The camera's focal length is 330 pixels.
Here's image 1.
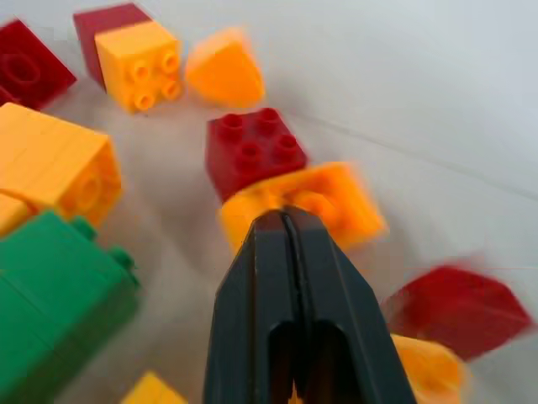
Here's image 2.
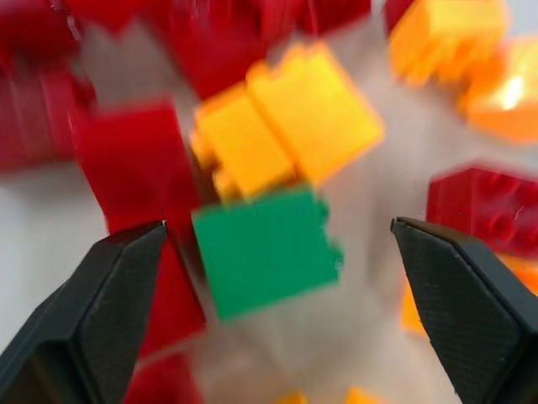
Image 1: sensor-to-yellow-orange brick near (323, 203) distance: 11 centimetres
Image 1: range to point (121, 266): 9 centimetres
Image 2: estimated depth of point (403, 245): 10 centimetres
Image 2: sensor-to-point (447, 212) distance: 12 centimetres
